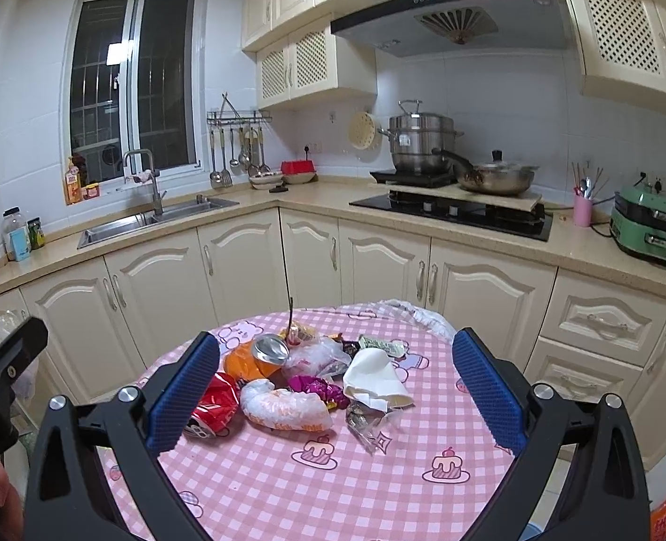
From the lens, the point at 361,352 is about 39.5 centimeters away.
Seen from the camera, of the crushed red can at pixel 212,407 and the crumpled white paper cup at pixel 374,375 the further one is the crumpled white paper cup.
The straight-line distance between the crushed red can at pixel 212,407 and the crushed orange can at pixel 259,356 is 9.8 centimeters.
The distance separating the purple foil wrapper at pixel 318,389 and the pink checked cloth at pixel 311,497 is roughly 14.5 centimeters.
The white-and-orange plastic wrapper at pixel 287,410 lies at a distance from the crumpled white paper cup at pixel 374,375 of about 13.0 centimeters.
